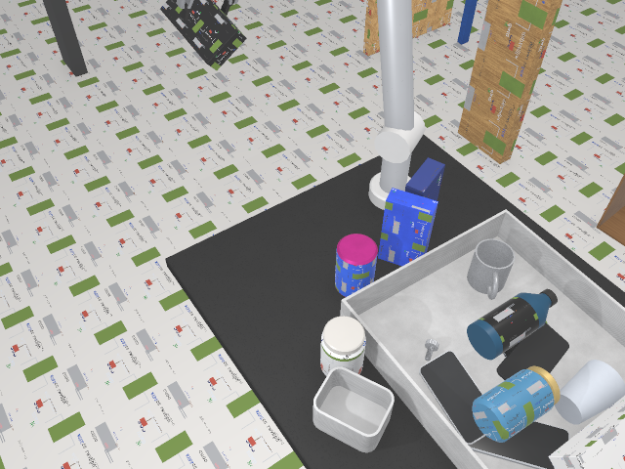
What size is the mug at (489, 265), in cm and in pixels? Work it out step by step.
Real size ≈ 10.3 cm
Edge pixels: (479, 291), (500, 241)
Size in the image = √((500 - 479)² + (291 - 241)²) = 54 px
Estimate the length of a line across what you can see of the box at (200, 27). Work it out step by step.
Real size ≈ 9.1 cm
Edge pixels: (186, 40), (220, 10)
Size in the image = √((220 - 186)² + (40 - 10)²) = 45 px
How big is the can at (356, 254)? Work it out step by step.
Real size ≈ 10.7 cm
Edge pixels: (354, 291), (358, 233)
Size in the image = √((358 - 354)² + (291 - 233)²) = 58 px
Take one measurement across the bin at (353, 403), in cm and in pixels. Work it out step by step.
Real size ≈ 10.3 cm
Edge pixels: (337, 438), (366, 379)
Size in the image = √((366 - 337)² + (438 - 379)²) = 66 px
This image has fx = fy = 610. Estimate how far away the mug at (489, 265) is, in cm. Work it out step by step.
Depth = focal length × real size / size in the image = 610 × 10.3 / 54 = 116.4 cm
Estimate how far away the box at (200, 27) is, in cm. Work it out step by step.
Depth = focal length × real size / size in the image = 610 × 9.1 / 45 = 123.4 cm
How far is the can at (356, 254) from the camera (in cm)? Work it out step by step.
Depth = focal length × real size / size in the image = 610 × 10.7 / 58 = 112.5 cm
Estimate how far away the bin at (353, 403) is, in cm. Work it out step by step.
Depth = focal length × real size / size in the image = 610 × 10.3 / 66 = 95.2 cm
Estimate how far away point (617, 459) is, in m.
0.810
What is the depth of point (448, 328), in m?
1.104
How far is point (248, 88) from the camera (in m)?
2.651
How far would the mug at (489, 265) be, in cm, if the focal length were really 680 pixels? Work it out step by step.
Depth = focal length × real size / size in the image = 680 × 10.3 / 54 = 129.7 cm
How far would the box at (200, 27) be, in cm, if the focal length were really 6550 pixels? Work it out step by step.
Depth = focal length × real size / size in the image = 6550 × 9.1 / 45 = 1324.6 cm
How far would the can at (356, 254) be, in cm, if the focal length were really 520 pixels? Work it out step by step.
Depth = focal length × real size / size in the image = 520 × 10.7 / 58 = 95.9 cm
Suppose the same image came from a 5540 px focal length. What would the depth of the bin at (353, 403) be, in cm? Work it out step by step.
Depth = focal length × real size / size in the image = 5540 × 10.3 / 66 = 864.6 cm
